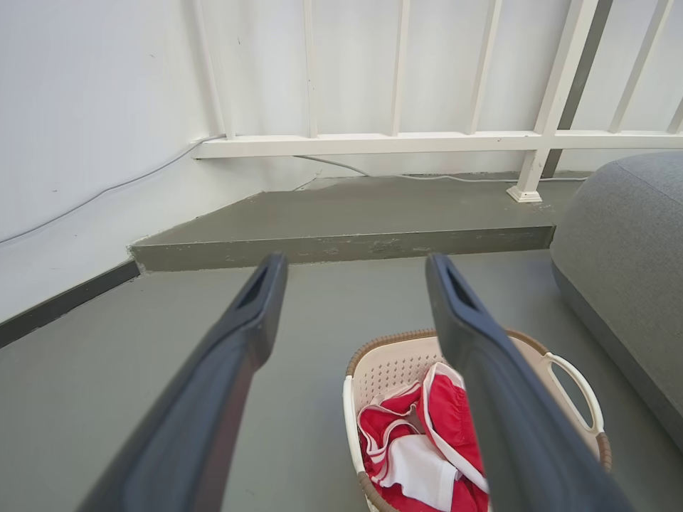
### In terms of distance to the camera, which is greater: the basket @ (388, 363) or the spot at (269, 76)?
The spot at (269, 76)

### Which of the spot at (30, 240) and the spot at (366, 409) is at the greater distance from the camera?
The spot at (30, 240)

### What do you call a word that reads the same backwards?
A palindrome.

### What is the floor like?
It is a smooth, plain grey floor with a low raised ledge by the wall.

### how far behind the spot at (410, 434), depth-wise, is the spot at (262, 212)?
Approx. 41.7 cm

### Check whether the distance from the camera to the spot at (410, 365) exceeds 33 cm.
Yes

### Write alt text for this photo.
A gripper reaches toward a beige basket of red and white fabric near a white railing.

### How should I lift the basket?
By its side handles, keeping it level.

